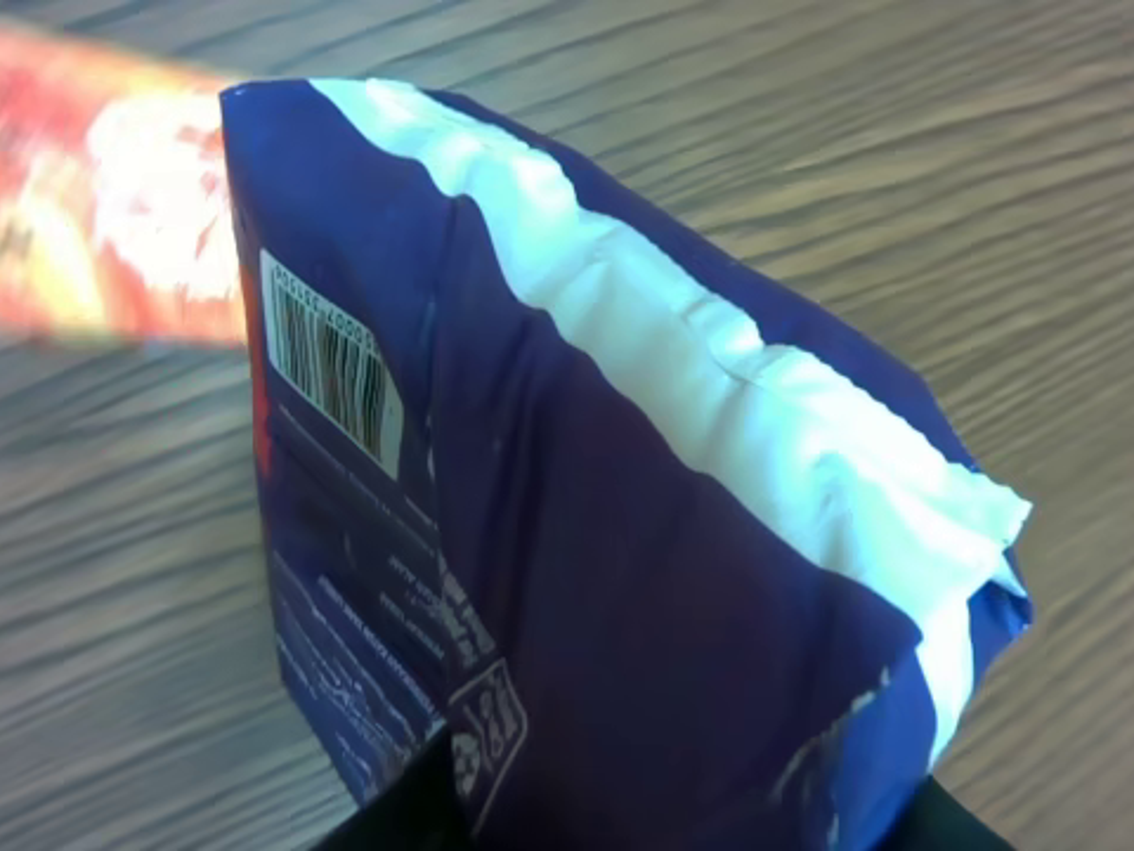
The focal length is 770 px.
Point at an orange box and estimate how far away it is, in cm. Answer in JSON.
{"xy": [98, 211], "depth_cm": 16.1}
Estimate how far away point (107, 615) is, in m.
0.167
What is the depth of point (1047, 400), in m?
0.248
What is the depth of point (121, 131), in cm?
16.1
